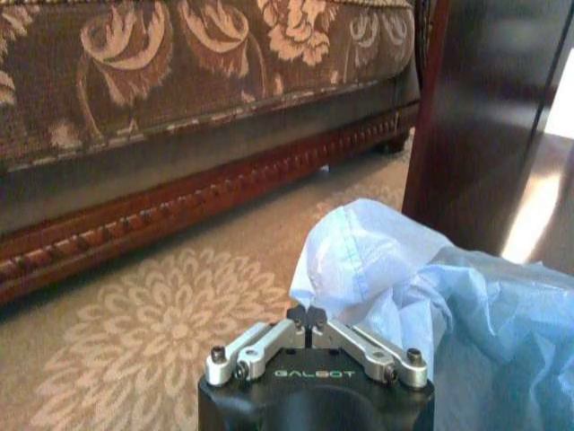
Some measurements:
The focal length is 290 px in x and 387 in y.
**Question:** What's the range from the camera to the bag at pixel (394, 287)?
**Answer:** 8.4 inches.

**Question:** The spot at (128, 191) — depth?
**Answer:** 23.1 inches.

**Question:** the spot at (347, 353) or the spot at (177, 312) nearer to camera
**Answer:** The spot at (347, 353).

**Question:** How far back from the lens is the spot at (440, 175)?
**Answer:** 26.3 inches.

**Question:** Is the spot at (455, 174) nearer to the point the photo was taken from than the spot at (107, 92)? (yes/no)
**Answer:** No.

**Question:** Find the depth of the spot at (147, 56).
**Answer:** 18.7 inches.

